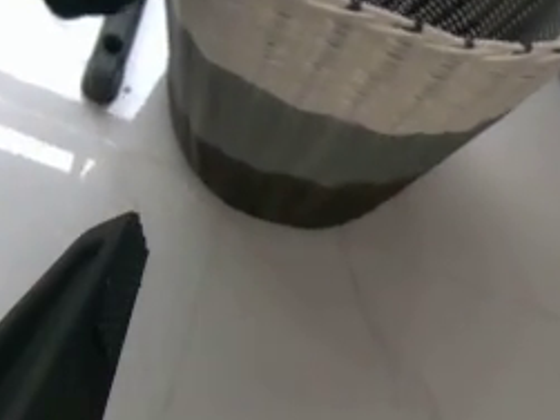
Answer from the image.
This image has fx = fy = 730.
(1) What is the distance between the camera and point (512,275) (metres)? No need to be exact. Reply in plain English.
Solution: Relative to the camera, point (512,275) sits at a depth of 1.01 m.
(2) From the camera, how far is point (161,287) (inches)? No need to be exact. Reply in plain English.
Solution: The z-distance from the camera to point (161,287) is 33 in.
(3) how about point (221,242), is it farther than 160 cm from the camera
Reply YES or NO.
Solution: NO
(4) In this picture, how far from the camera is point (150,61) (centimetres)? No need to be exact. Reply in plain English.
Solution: The depth of point (150,61) is 90 cm.
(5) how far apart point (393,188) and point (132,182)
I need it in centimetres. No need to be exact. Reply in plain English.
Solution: From point (393,188) to point (132,182) it is 30 cm.
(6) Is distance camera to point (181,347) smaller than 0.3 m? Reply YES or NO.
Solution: NO
